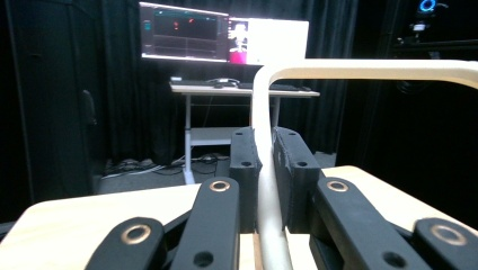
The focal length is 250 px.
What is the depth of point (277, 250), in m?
0.072
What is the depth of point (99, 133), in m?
1.692
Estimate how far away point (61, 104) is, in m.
1.217
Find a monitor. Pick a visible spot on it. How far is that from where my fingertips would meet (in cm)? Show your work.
Where the fingertips would meet: pixel (260, 151), depth ~ 11.4 cm
Monitor: pixel (183, 32), depth ~ 169.7 cm
Forward = object depth - fingertip depth = 169.7 - 11.4 = 158.3 cm
Right of the fingertips ~ -40.2 cm
Down from the fingertips ~ -73.0 cm
Distance = sqrt(forward**2 + right**2 + down**2) = sqrt(158.3**2 + (-40.2)**2 + (-73.0)**2) = 178.9 cm
